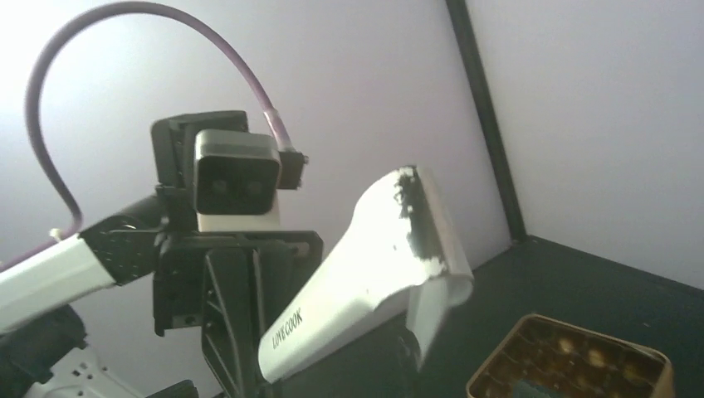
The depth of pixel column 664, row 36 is 47.3 centimeters.
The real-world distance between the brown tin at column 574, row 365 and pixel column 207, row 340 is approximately 48.2 centimeters.
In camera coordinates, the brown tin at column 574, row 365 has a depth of 46.8 centimeters.
